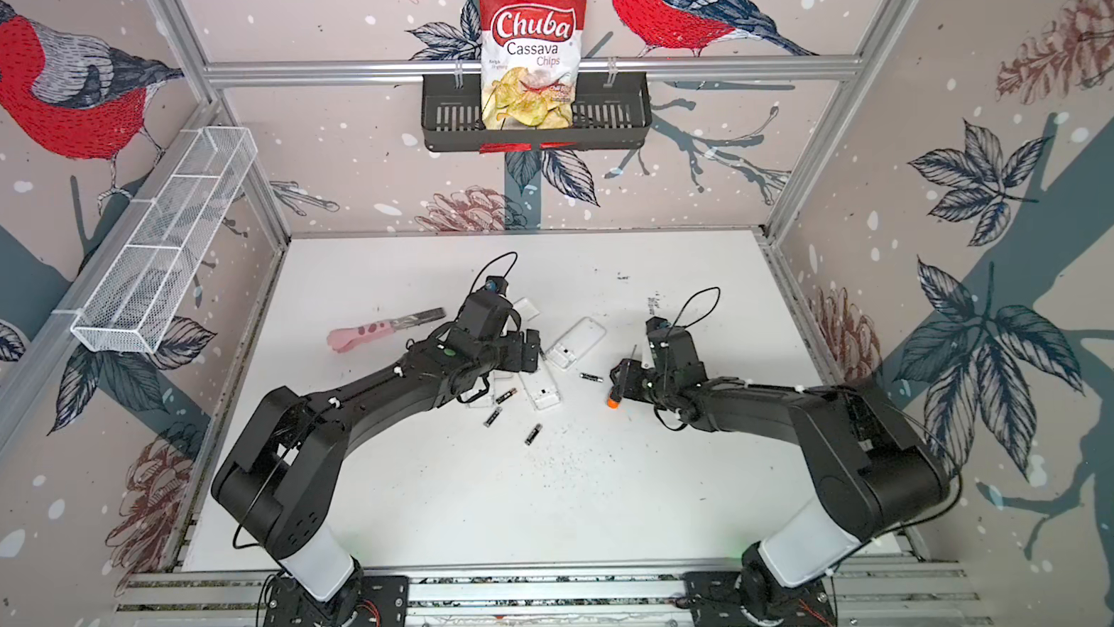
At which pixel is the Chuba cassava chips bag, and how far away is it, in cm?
(530, 66), 86.2 cm
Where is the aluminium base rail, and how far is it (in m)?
(174, 604), 0.759 m
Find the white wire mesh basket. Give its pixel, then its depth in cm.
(163, 237), 80.0 cm
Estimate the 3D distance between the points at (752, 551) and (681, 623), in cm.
16.6
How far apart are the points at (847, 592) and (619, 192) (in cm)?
83.1
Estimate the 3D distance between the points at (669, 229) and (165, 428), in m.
1.135
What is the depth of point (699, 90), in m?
1.013
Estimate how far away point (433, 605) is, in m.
0.758
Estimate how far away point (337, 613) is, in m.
0.652
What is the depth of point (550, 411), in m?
0.940
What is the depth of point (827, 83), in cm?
99.4
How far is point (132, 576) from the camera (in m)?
0.782
